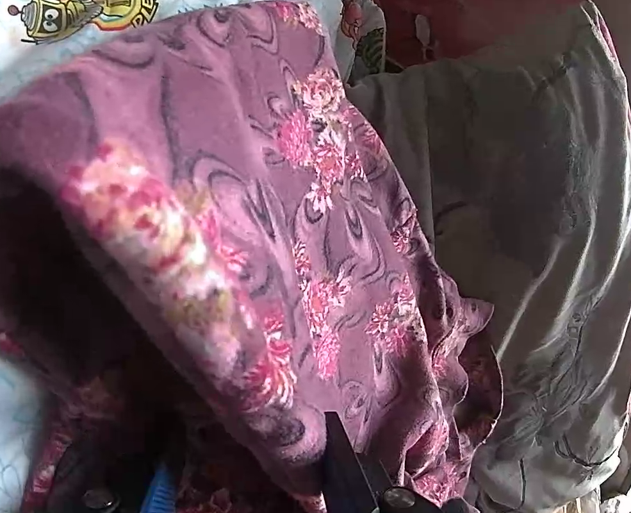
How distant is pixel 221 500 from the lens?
10.9cm

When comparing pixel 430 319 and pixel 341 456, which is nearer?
pixel 341 456

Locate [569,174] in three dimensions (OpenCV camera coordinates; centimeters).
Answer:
(21.7, -7.8, 28.2)

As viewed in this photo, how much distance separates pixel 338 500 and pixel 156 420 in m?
0.054

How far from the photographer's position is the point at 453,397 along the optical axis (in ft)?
0.944

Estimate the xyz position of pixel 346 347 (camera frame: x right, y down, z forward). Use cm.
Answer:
(1.3, 3.7, 15.8)

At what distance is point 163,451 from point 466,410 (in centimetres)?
31.5

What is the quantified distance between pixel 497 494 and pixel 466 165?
1.392 feet

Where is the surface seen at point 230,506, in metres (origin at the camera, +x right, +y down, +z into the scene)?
(-0.027, 0.084, 0.112)

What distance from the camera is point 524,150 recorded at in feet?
0.922

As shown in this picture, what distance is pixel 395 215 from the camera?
232 millimetres

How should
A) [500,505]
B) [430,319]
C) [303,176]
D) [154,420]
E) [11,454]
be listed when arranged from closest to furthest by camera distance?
1. [11,454]
2. [154,420]
3. [303,176]
4. [430,319]
5. [500,505]

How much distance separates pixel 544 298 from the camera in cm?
32.8

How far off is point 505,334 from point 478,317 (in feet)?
0.169

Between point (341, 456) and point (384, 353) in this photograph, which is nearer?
point (341, 456)

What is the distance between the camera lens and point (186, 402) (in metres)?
0.097

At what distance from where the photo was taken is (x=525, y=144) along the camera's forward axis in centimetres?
28.0

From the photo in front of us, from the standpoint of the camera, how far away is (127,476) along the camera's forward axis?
73 millimetres

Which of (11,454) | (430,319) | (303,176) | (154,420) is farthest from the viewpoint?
(430,319)

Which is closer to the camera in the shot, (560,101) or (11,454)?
(11,454)

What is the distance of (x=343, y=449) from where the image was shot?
0.099 m

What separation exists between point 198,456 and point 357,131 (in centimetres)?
17.6

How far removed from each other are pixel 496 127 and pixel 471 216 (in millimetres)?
76
